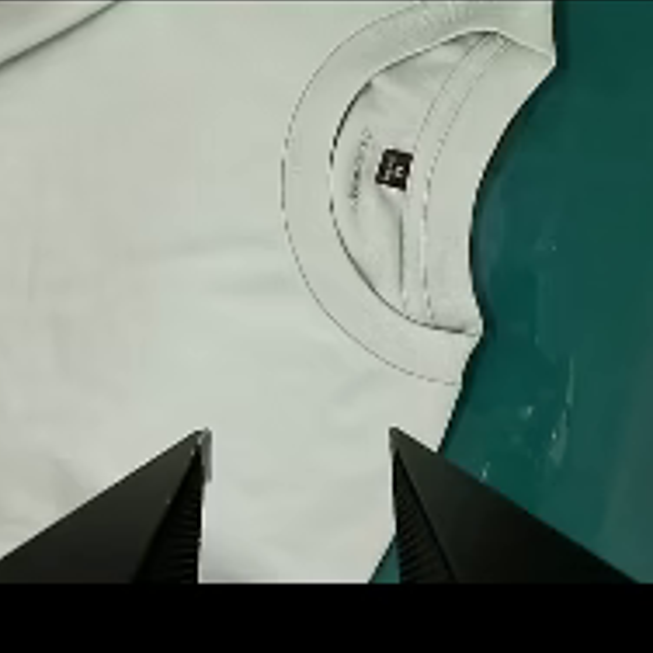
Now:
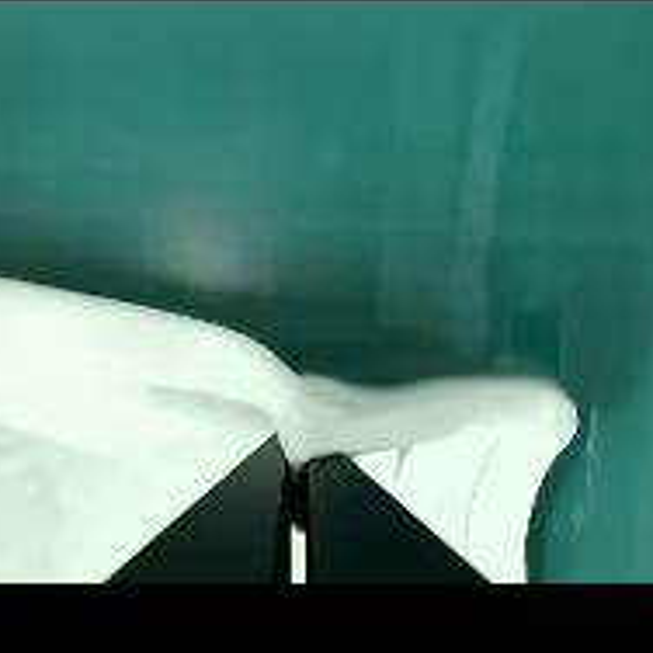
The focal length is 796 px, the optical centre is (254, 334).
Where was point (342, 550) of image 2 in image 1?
on the gripper
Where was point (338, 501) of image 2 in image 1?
on the gripper
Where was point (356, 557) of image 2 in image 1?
on the gripper
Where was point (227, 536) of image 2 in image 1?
on the gripper
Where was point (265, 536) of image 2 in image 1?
on the gripper
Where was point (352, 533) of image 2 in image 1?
on the gripper
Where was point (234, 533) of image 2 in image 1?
on the gripper
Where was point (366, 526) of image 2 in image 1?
on the gripper
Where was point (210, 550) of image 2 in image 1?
on the gripper
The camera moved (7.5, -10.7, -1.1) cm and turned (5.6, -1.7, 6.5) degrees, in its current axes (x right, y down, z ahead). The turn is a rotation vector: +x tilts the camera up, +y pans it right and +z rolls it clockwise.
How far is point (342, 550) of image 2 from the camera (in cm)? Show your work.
In image 1: it moves with the camera, so can't triangulate
Estimated depth ≈ 11.9 cm
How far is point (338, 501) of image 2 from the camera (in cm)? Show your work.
In image 1: it moves with the camera, so can't triangulate
Estimated depth ≈ 13.1 cm
